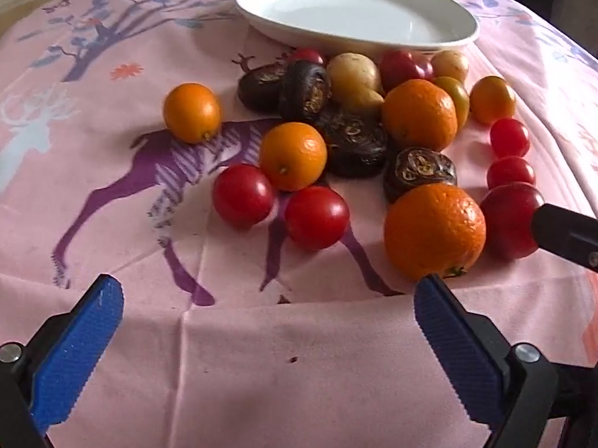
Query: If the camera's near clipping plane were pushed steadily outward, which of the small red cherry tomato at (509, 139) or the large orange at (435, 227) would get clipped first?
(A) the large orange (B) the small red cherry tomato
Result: A
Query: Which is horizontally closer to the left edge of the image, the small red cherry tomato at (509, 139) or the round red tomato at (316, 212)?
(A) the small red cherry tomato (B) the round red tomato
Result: B
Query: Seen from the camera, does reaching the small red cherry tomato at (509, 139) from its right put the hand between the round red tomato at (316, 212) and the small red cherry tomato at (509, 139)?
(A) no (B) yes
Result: A
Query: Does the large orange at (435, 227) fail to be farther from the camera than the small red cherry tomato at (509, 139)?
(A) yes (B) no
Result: A
